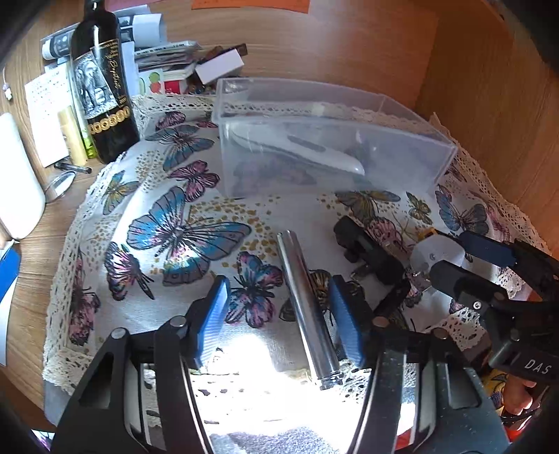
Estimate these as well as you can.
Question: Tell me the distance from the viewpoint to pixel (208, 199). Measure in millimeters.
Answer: 173 millimeters from the camera.

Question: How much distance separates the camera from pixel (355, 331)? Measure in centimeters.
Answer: I'd estimate 7.1 centimeters.

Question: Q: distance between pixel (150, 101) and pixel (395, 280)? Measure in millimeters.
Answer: Roughly 353 millimeters.

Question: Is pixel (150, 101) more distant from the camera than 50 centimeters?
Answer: no

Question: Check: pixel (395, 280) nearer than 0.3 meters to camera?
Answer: yes

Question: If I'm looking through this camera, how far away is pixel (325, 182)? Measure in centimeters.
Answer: 18.5 centimeters from the camera.

